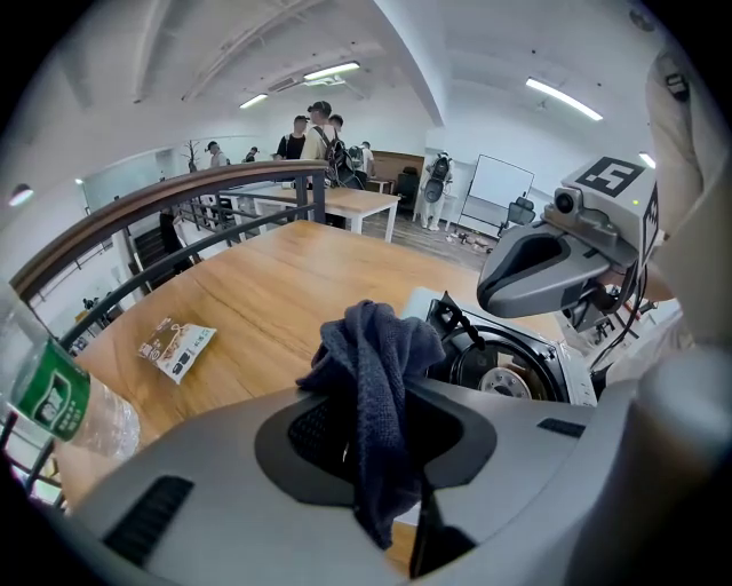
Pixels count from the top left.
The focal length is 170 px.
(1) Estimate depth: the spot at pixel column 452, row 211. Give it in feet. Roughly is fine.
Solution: ~11 feet
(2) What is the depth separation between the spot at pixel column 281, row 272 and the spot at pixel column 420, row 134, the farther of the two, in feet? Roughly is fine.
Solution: ~8 feet
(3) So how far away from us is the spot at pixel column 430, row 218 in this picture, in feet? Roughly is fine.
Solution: ~10 feet
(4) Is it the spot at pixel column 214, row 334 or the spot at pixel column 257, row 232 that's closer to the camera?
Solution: The spot at pixel column 214, row 334
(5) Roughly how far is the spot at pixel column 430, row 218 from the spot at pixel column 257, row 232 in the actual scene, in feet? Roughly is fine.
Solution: ~10 feet
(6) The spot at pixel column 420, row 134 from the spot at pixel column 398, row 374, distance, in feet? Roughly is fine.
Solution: ~15 feet
